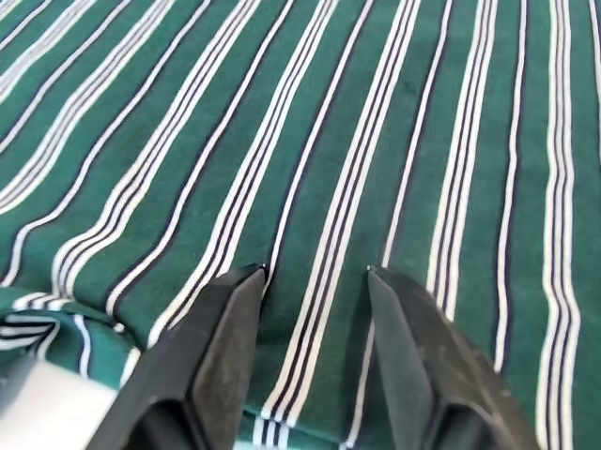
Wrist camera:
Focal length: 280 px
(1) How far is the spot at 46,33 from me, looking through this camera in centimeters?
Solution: about 14.5 cm
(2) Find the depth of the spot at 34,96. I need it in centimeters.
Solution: about 13.3 cm
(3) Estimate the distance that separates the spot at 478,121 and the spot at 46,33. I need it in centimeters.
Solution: about 22.0 cm
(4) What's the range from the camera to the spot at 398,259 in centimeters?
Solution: about 10.5 cm
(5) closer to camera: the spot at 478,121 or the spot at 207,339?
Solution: the spot at 207,339
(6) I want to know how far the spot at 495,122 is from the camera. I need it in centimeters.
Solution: about 12.3 cm
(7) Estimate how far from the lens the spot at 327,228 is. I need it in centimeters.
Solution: about 10.9 cm
